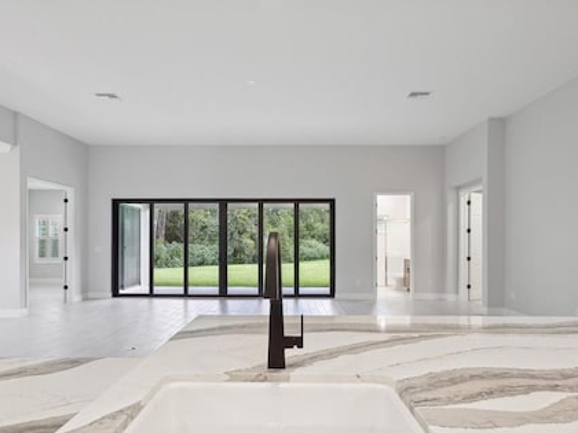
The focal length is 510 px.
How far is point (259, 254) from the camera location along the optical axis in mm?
10377

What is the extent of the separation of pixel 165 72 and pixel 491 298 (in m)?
5.88

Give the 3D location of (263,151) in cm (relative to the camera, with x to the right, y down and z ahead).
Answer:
(-52, -128, 1027)

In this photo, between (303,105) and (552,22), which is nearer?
(552,22)

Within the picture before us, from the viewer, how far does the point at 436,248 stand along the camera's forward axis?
33.7 feet

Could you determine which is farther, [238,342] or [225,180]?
[225,180]

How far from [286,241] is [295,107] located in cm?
357

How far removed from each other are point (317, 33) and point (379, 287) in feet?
27.8

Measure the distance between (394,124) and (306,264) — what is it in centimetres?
332

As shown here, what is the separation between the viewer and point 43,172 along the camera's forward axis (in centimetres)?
828

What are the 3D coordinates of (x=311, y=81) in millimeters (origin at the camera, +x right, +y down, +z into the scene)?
(257, -1579, 6124)

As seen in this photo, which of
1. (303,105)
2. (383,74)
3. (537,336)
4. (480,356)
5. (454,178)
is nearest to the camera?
(480,356)

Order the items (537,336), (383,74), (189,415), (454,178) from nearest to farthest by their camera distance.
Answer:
(189,415) < (537,336) < (383,74) < (454,178)

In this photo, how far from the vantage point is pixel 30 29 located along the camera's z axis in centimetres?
451

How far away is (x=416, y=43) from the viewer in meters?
4.99

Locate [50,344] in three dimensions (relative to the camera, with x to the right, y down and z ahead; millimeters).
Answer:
(-2660, 1425, 5482)

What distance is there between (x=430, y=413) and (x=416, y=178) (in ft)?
32.1

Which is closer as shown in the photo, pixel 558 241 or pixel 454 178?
pixel 558 241

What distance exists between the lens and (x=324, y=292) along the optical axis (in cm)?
1026

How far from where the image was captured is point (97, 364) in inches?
52.9

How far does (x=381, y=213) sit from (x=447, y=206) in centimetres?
288

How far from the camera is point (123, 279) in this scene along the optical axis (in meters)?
10.2

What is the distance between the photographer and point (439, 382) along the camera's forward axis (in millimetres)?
1096
